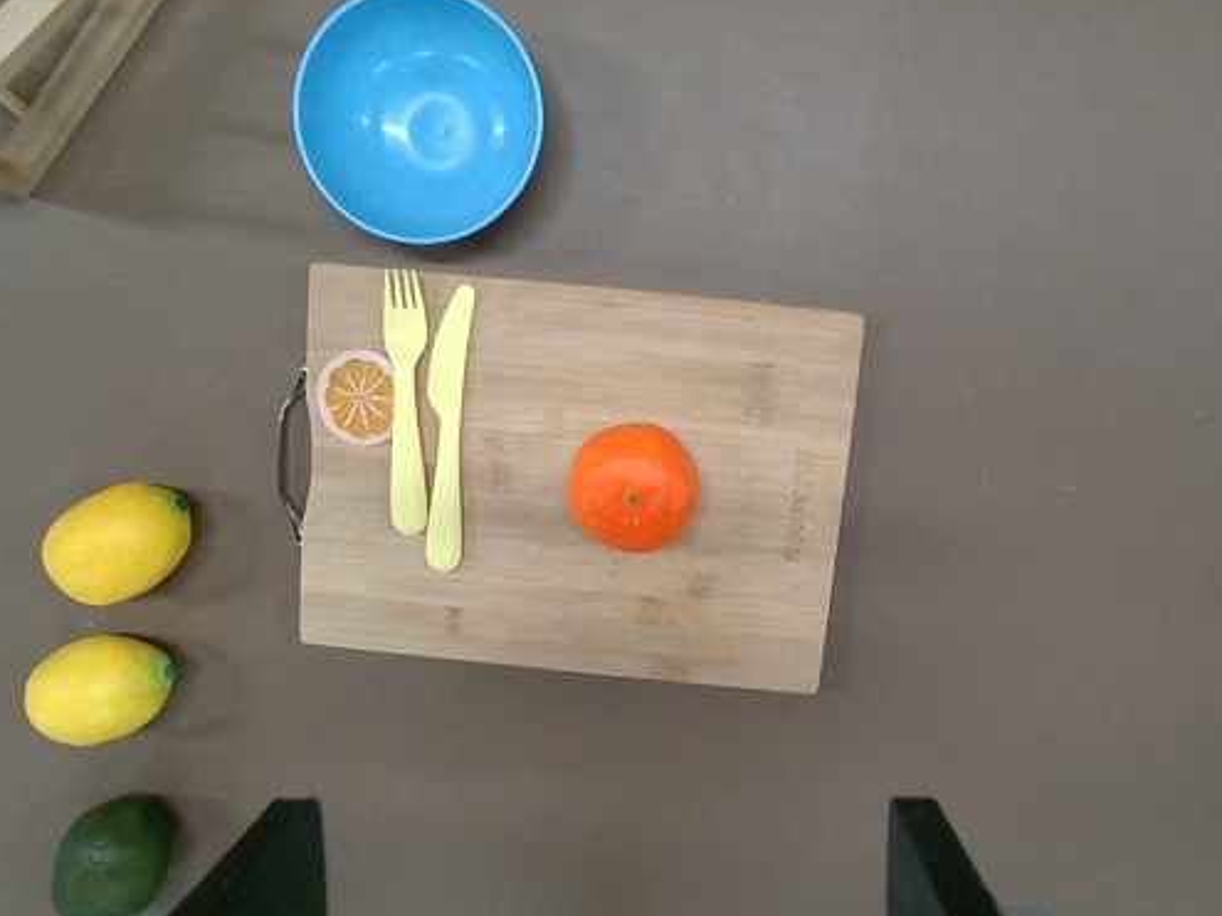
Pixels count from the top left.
To grasp the orange near (638, 482), the gripper must open about 7.1 centimeters.
Looking through the camera, the orange near (638, 482) is about 52.0 centimeters away.
